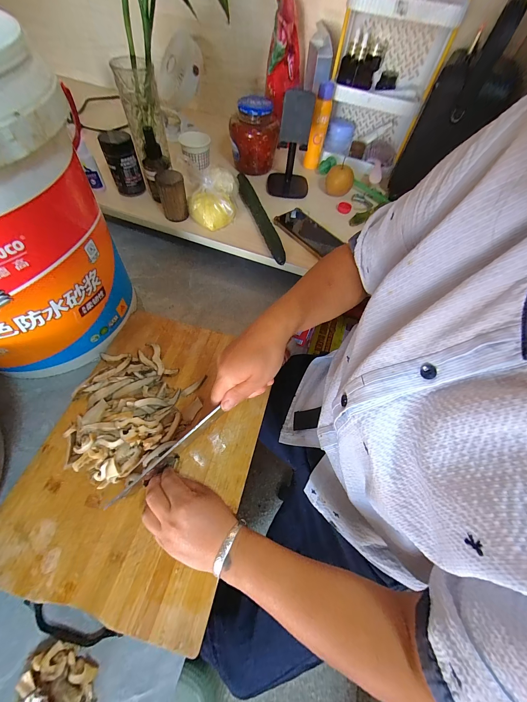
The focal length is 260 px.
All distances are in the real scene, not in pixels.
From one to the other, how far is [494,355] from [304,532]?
392 millimetres

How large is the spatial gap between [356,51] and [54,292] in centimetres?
86.7

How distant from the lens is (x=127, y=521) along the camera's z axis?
1.066 feet

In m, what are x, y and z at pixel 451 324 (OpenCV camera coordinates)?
(0.139, -0.019, 0.190)

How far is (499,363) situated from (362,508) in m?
0.22

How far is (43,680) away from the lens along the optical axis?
0.25 meters

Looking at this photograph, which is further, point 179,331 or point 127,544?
point 179,331

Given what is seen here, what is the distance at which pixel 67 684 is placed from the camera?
255mm

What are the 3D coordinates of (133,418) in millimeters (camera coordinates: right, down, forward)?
(-184, 95, 360)

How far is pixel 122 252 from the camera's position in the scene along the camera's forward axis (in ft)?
1.92

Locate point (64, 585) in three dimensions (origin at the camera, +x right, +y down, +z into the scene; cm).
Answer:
(-22.6, 26.6, 29.0)

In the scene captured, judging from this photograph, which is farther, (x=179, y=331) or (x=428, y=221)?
(x=179, y=331)

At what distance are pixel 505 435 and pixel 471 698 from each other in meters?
0.17

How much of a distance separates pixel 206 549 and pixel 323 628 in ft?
0.43

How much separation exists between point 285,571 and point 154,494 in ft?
0.54

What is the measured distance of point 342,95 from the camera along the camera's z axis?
635mm

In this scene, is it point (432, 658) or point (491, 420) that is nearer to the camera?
point (491, 420)

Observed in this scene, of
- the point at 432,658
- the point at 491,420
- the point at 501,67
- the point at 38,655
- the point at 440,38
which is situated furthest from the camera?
the point at 440,38

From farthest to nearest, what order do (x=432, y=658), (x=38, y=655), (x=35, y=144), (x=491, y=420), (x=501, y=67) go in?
(x=501, y=67)
(x=38, y=655)
(x=35, y=144)
(x=432, y=658)
(x=491, y=420)

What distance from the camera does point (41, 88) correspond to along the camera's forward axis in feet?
0.81

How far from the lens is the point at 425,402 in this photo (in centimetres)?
20.6

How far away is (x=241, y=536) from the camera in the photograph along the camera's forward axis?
0.956 feet

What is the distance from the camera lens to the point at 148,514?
0.960ft
